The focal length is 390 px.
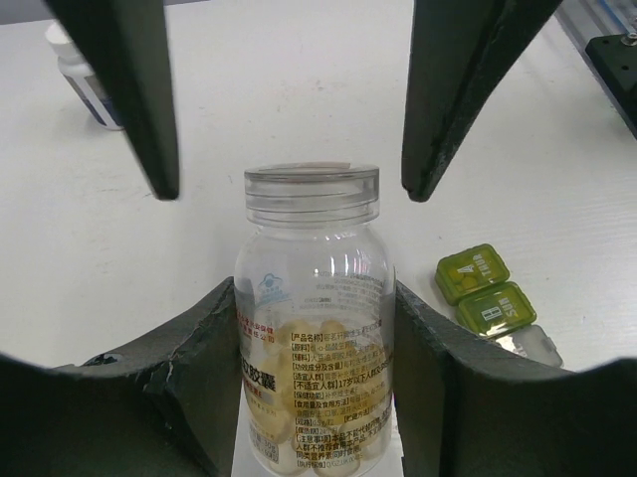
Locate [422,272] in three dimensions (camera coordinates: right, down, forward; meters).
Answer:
(0.074, 0.022, 0.279)

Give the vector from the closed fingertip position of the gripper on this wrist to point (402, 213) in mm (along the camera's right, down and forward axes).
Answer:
(65, -41, 155)

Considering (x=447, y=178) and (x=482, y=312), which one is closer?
(x=482, y=312)

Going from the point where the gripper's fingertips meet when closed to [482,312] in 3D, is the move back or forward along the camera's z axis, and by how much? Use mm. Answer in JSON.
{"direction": "forward", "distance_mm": 88}

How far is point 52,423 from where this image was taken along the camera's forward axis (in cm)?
4.7

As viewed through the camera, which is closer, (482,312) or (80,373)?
(80,373)

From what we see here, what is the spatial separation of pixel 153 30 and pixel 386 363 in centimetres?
10.4

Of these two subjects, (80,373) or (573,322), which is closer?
(80,373)

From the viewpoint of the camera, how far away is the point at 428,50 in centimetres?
8.9

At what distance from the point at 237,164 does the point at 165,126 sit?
0.254 metres

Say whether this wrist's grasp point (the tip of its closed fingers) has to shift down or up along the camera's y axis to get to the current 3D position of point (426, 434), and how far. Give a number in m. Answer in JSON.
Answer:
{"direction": "down", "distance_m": 0.025}

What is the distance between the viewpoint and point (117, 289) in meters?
0.288

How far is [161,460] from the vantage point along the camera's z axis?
73mm

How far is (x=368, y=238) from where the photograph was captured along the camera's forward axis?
0.366 feet

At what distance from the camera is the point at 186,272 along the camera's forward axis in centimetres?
29.1

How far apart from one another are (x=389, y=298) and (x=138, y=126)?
8.1 centimetres

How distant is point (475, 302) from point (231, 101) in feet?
0.944

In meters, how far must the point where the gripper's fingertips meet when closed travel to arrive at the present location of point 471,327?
0.131

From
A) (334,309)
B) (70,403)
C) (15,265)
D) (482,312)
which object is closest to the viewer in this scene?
(70,403)

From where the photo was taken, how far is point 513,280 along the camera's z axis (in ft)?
0.890

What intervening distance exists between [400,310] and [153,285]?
0.738ft

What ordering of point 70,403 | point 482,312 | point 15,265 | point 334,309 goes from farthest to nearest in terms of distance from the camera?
point 15,265 → point 482,312 → point 334,309 → point 70,403

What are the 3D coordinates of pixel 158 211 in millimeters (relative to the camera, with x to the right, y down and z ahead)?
(-132, -26, 321)

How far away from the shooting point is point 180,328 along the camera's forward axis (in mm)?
95

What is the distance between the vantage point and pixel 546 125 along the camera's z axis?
339 millimetres

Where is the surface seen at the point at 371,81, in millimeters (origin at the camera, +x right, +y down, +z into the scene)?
(52, -157, 380)

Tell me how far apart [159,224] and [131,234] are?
23mm
